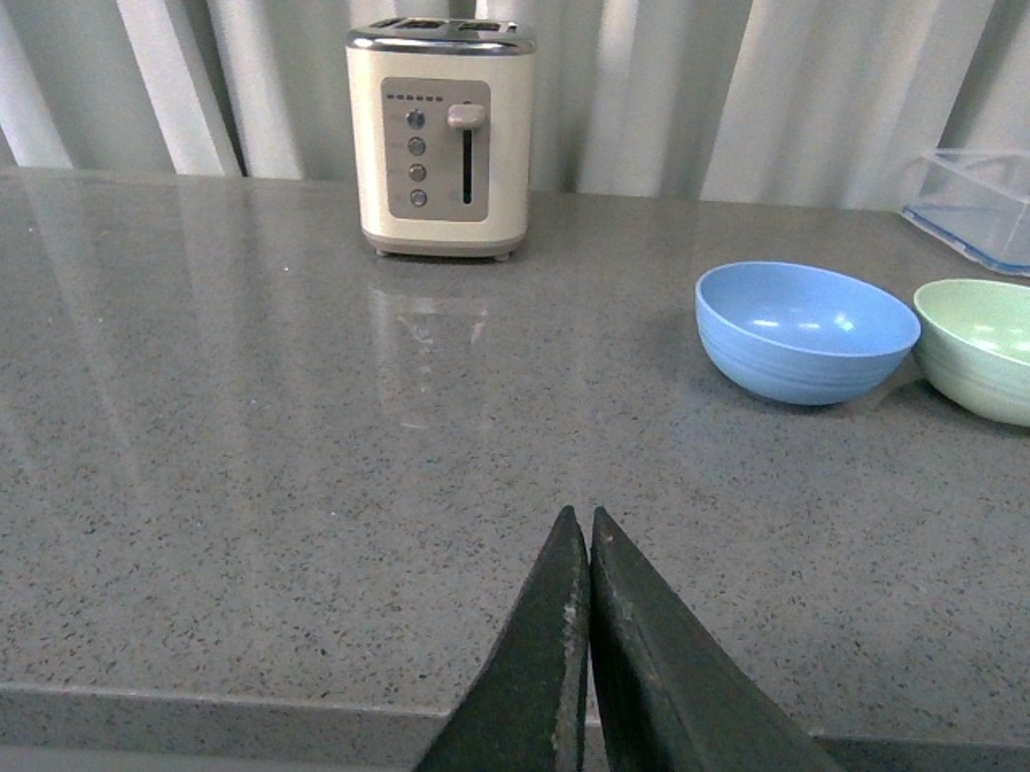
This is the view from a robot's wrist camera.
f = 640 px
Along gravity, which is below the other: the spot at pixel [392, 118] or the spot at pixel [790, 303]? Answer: the spot at pixel [790, 303]
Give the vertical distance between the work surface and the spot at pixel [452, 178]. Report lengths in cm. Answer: ~8.4 cm
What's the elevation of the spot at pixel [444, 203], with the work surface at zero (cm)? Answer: ~6.3 cm
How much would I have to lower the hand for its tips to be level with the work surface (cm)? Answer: ~14.6 cm
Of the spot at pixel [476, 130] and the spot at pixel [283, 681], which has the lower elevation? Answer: the spot at pixel [283, 681]
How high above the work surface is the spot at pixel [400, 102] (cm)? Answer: ~14.0 cm
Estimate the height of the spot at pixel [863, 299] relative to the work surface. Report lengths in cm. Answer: ~4.9 cm
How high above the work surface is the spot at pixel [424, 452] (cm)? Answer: ~0.0 cm
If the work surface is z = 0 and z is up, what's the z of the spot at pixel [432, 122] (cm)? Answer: ~12.7 cm
